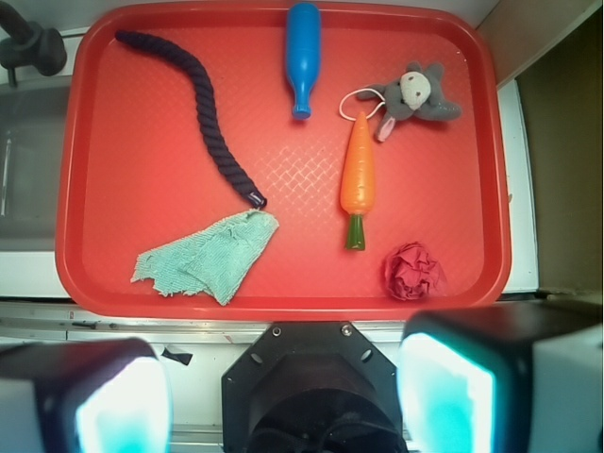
camera to the teal rag at (209, 260) distance pls
Give it in cm. Digits only. 26.3
camera to the red tray at (66, 190) distance pls
Give it in cm. Digits only. 26.6
camera to the point at (355, 159) distance pls
Give it in cm. Digits only. 27.3
camera to the point at (236, 302) distance pls
Give it in cm. Digits only. 26.7
camera to the point at (308, 142) distance pls
Give it in cm. Digits only. 28.6
